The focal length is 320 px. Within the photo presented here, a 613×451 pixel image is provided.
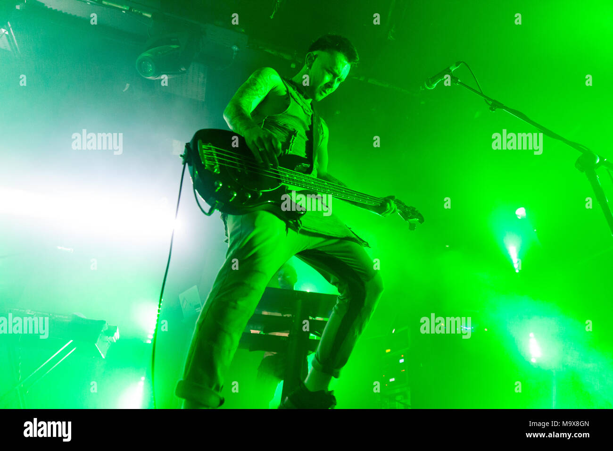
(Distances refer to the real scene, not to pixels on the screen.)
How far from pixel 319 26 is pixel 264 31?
2.78 ft

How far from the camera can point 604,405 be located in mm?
5699

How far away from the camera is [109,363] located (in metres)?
5.90

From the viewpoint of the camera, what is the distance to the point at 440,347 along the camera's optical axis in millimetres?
5988

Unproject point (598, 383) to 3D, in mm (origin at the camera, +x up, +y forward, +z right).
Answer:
(-2869, 5770, 5314)

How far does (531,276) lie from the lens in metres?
6.95

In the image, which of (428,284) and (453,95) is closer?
(453,95)

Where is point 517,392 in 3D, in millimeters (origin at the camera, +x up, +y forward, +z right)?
(-3287, 6254, 4170)

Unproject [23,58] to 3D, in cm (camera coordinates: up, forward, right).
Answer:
(240, 456, -407)

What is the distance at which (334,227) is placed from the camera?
6.50ft

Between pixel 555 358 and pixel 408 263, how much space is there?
3.58m

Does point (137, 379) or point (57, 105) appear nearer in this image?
point (57, 105)

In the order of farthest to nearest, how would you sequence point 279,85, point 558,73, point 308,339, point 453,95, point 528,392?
point 528,392 > point 453,95 > point 558,73 > point 308,339 > point 279,85

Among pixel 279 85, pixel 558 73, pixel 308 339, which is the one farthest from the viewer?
pixel 558 73

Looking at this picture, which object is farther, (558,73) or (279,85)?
(558,73)

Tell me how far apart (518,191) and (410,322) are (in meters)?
3.30

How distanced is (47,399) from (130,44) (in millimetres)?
5350

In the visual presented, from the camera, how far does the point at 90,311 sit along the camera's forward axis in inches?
267

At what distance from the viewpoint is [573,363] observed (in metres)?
6.29

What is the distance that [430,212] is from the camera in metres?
6.75

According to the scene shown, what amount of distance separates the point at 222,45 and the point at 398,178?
4.00 metres

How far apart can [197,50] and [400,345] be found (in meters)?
5.98

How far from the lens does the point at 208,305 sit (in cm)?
137
